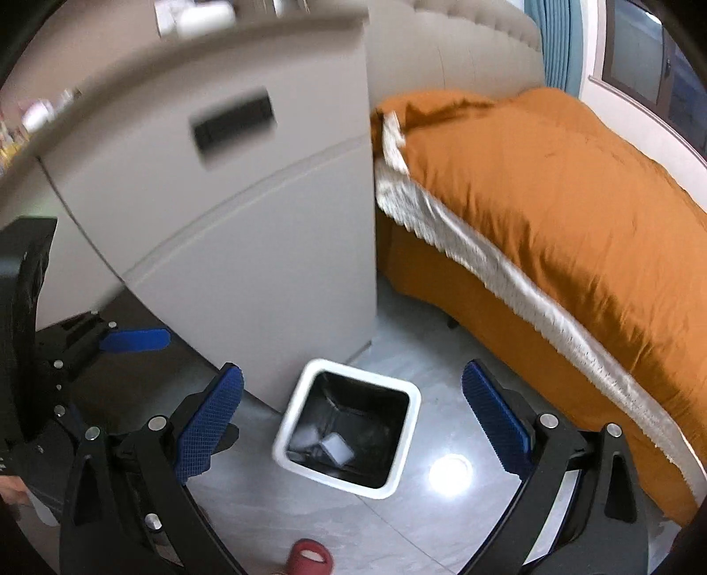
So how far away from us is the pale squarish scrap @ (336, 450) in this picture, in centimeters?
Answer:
57.2 centimetres.
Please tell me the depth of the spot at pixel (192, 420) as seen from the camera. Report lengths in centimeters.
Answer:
6.7 centimetres.
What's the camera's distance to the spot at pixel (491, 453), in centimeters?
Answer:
56.1 centimetres.
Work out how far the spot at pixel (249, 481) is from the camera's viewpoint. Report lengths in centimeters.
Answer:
56.4 centimetres.
